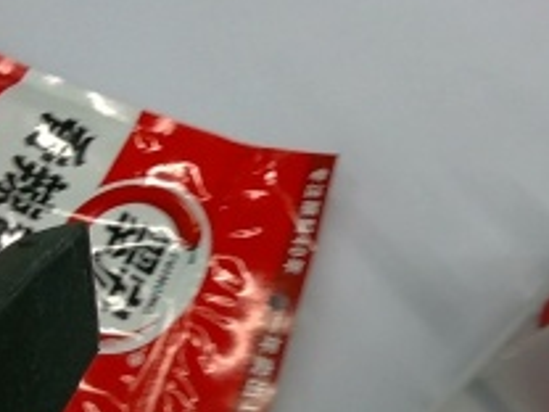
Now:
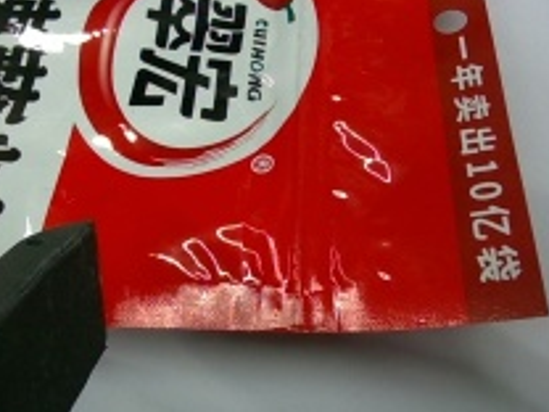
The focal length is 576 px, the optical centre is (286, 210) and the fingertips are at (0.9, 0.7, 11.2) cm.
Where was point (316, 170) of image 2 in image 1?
[162, 376]
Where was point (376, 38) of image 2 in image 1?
[232, 296]
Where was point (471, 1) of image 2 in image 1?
[293, 293]
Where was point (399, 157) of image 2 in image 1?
[210, 385]
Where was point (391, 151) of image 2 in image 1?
[207, 379]
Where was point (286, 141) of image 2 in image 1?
[154, 348]
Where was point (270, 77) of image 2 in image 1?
[163, 300]
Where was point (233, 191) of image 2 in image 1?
[112, 373]
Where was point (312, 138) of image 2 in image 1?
[169, 352]
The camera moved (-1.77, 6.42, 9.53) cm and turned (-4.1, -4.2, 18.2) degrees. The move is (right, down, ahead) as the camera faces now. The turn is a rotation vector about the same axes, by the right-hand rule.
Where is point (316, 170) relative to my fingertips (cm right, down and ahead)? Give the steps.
Match in image 1: (162, 376)
Lens distortion: small
Corrected for the turn = (162, 376) rotated by (4.1, 4.2, -18.2) degrees = (257, 354)
Disparity in y = 354 - 170 = 184 px
Pixels from centre = 354 - 210 = 144 px
Depth = (focal length · move down - pixels from centre · move ahead) / disparity = (576 · 6.42 - 144 · 9.53) / 184 = (3697.92 - 1372.32) / 184 = 2325.6 / 184 = 12.6 cm
Right of the camera = (x - centre x) · depth / focal length = (316 - 286) · 12.6 / 576 = 0.7 cm
Down from the camera = (y - centre y) · depth / focal length = (170 - 210) · 12.6 / 576 = -0.9 cm
Offset = (right, down, depth) - fingertips = (0.7, -0.9, 12.6) - (0.9, 0.7, 11.2) = (-0.2, -1.6, 1.4) cm
Between the fingers? no
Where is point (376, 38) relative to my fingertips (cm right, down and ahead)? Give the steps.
Match in image 1: (232, 296)
Lens distortion: small
Corrected for the turn = (232, 296) rotated by (4.1, 4.2, -18.2) degrees = (297, 261)
Disparity in y = 261 - 38 = 223 px
Pixels from centre = 261 - 210 = 51 px
Depth = (focal length · move down - pixels from centre · move ahead) / disparity = (576 · 6.42 - 51 · 9.53) / 223 = (3697.92 - 486.03) / 223 = 3211.89 / 223 = 14.4 cm
Right of the camera = (x - centre x) · depth / focal length = (376 - 286) · 14.4 / 576 = 2.2 cm
Down from the camera = (y - centre y) · depth / focal length = (38 - 210) · 14.4 / 576 = -4.3 cm
Offset = (right, down, depth) - fingertips = (2.2, -4.3, 14.4) - (0.9, 0.7, 11.2) = (1.3, -5.0, 3.2) cm
Between the fingers? no
